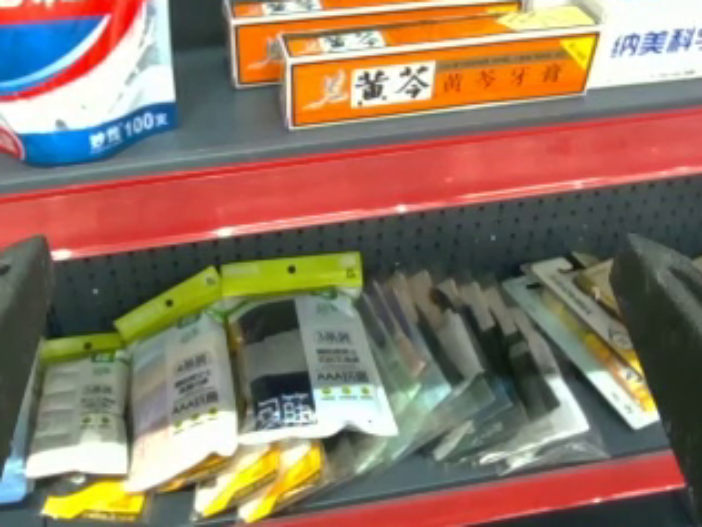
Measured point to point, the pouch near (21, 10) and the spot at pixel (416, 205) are 23.3 centimeters apart.
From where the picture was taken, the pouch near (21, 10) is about 36.2 centimeters away.
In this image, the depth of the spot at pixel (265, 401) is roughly 67.9 centimeters.
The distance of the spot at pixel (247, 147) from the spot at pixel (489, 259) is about 57.5 centimeters.
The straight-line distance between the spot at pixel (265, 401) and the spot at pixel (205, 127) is 32.1 centimeters.
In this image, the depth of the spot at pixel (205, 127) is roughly 43.4 centimeters.
